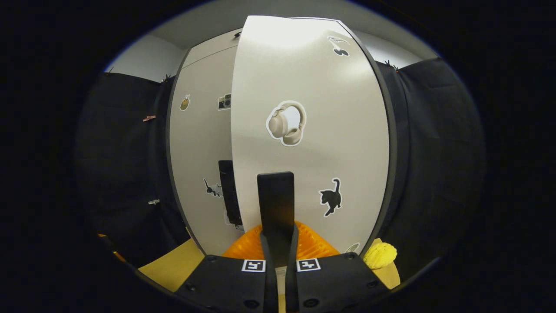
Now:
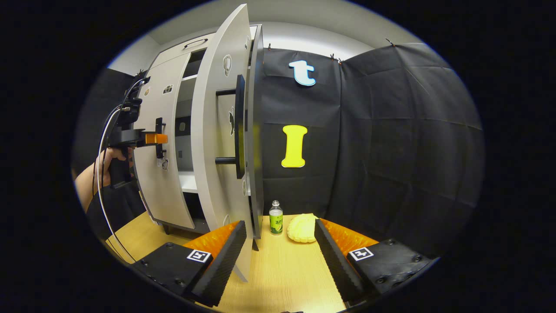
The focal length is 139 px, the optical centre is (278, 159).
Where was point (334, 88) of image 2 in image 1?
[400, 101]
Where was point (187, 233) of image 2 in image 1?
hidden
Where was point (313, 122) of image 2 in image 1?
hidden
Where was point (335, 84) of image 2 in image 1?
[400, 96]
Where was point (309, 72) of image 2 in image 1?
hidden
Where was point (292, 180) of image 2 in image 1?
hidden
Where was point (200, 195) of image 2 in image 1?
moved
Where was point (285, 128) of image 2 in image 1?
hidden
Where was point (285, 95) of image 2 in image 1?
hidden
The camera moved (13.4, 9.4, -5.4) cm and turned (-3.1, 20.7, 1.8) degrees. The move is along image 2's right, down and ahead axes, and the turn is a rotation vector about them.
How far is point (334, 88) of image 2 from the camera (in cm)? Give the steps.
In image 1: (400, 101)
Lens distortion: too large to triangulate
Depth by eye ≈ 82.8 cm
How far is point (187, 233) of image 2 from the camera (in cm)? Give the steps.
In image 1: hidden, so can't triangulate
Depth by eye ≈ 48.9 cm
